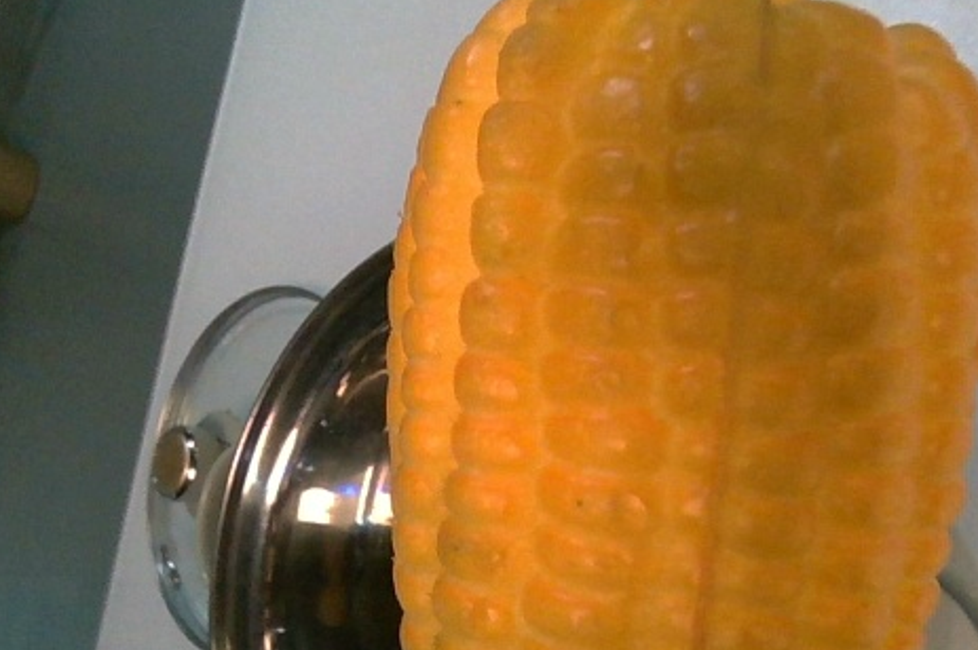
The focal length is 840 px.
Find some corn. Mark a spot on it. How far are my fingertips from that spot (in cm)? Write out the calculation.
Where the fingertips would meet: at (615, 612), depth ≈ 10.0 cm
Corn: at (698, 254), depth ≈ 6.0 cm
Forward = object depth − fingertip depth = 6.0 − 10.0 = -4.0 cm
Right of the fingertips ≈ 0.3 cm
Down from the fingertips ≈ -3.5 cm
Distance = √(forward² + right² + down²) = √((-4.0)² + 0.3² + (-3.5)²) = 5.3 cm
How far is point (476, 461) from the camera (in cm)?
6.5
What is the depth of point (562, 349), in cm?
6.2
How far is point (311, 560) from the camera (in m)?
0.331
